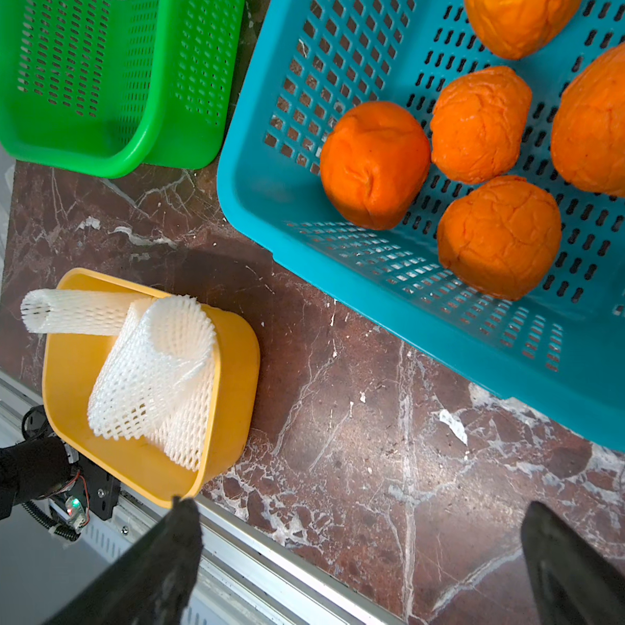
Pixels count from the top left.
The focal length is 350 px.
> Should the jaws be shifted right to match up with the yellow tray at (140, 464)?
Nope
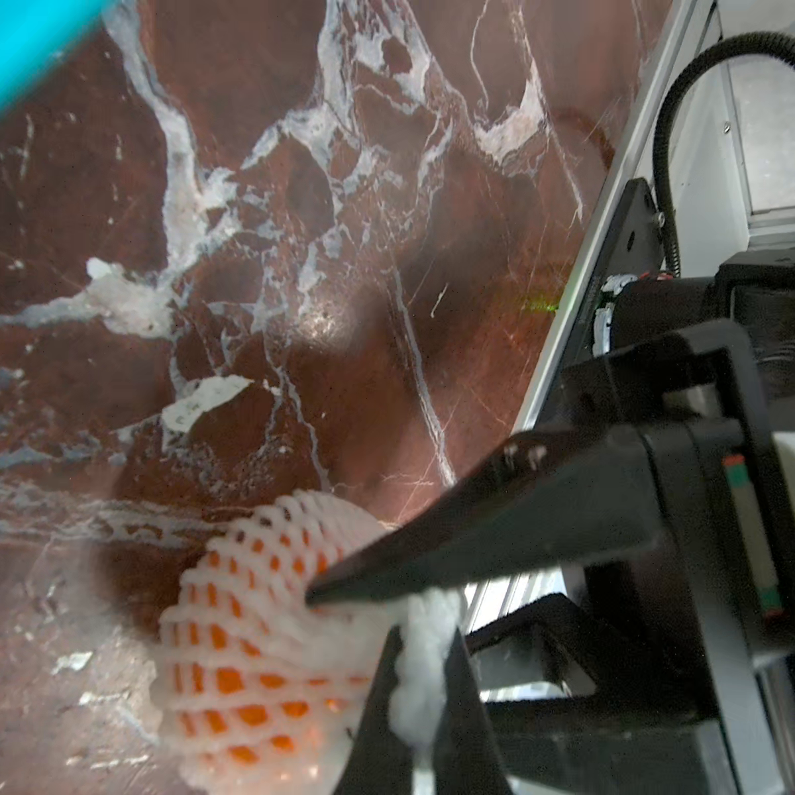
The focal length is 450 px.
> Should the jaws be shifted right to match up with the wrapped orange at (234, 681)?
Nope
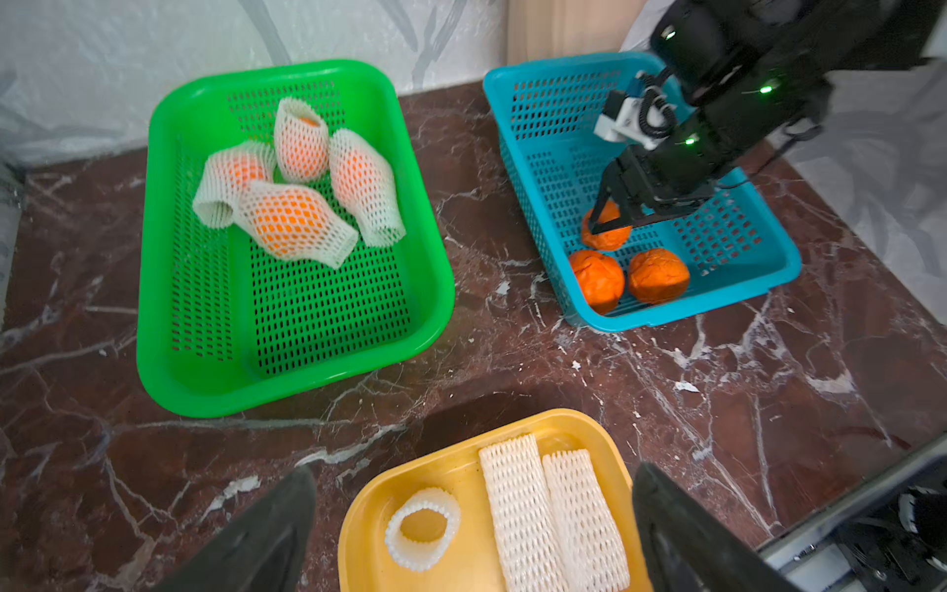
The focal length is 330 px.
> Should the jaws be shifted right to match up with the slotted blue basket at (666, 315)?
Yep
